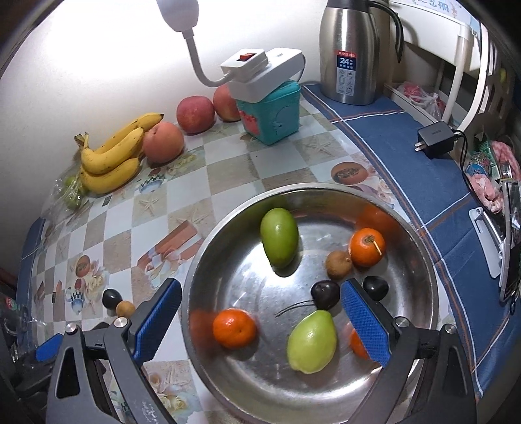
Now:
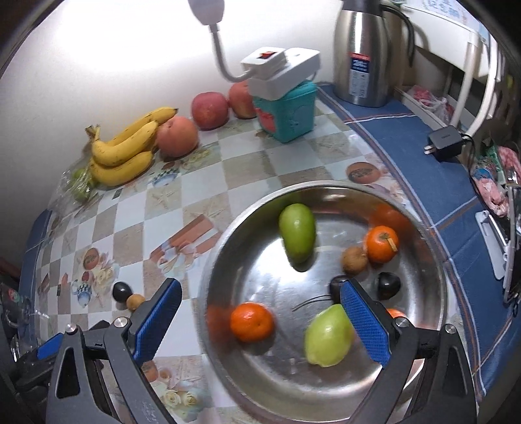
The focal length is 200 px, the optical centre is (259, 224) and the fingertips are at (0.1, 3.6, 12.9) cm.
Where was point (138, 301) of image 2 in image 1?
[127, 307]
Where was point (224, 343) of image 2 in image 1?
[208, 350]
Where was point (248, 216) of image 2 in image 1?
[228, 222]
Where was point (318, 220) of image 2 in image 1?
[301, 224]
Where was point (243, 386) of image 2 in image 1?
[228, 392]
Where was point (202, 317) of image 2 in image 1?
[186, 324]
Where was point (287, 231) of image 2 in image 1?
[268, 236]
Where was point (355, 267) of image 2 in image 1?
[339, 271]
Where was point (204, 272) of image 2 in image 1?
[187, 279]
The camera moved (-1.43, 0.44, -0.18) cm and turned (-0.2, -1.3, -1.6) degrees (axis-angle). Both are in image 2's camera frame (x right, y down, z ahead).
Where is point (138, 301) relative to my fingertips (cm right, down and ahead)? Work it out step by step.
In image 1: (127, 307)
Lens distortion: too large to triangulate
Estimated depth ~ 18.1 cm
Right of the camera ~ -13.4 cm
Down from the camera ~ 8.5 cm
From the fingertips = (right, down, depth) - fingertips = (-13.4, 8.5, 18.1) - (0.1, 3.6, 12.9) = (-13.5, 4.9, 5.2) cm
Between the fingers? no
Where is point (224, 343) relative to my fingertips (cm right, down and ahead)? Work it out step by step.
In image 1: (208, 350)
Lens distortion: too large to triangulate
Estimated depth ~ 15.0 cm
Right of the camera ~ -3.0 cm
Down from the camera ~ 10.4 cm
From the fingertips = (right, down, depth) - fingertips = (-3.0, 10.4, 15.0) - (0.1, 3.6, 12.9) = (-3.1, 6.8, 2.1) cm
Between the fingers? no
